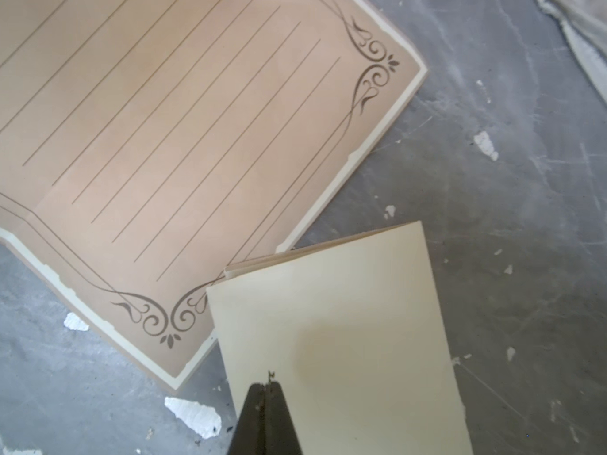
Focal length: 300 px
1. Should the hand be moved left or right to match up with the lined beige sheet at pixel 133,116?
Left, I think.
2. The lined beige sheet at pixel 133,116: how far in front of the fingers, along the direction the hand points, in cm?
Something like 7.9 cm.
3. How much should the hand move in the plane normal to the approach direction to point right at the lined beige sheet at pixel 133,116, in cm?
Move 5.8 cm left and 7.1 cm up.
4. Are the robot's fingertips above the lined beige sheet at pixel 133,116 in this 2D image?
No.
